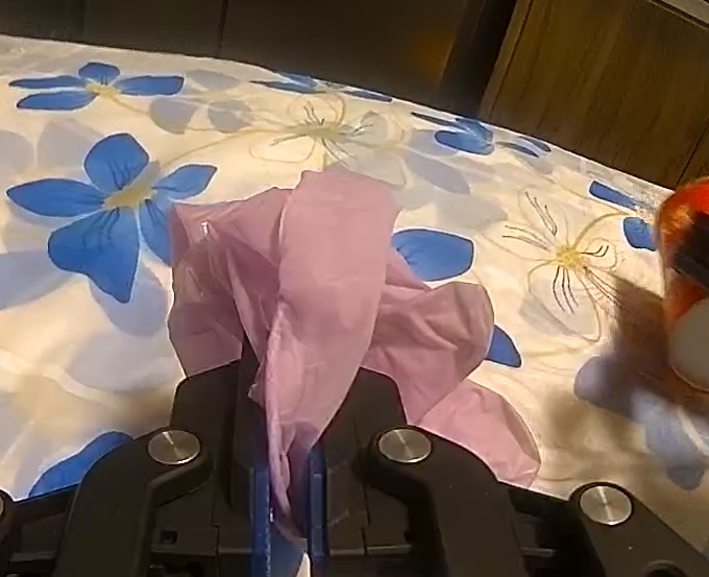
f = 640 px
1. Work out how far the spot at (x=210, y=146) is from the camera's viewpoint. A rough figure will do.
305 millimetres
2. Work out how far the spot at (x=28, y=331) is from the camera's viewpoint. A rough figure will do.
183 millimetres
3. Work out how far the spot at (x=51, y=48) is from the camera's viewpoint. A rough figure will do.
389 millimetres
4. Work out how far the spot at (x=545, y=52) is from the camera's viewpoint. A rough figure will do.
830 millimetres
5. Work out how far the spot at (x=431, y=162) is from the camera's viewpoint. A rough figure will do.
349 millimetres
6. Work out how far the spot at (x=3, y=341) is from the camera's viewpoint. A rough figure will do.
176 millimetres
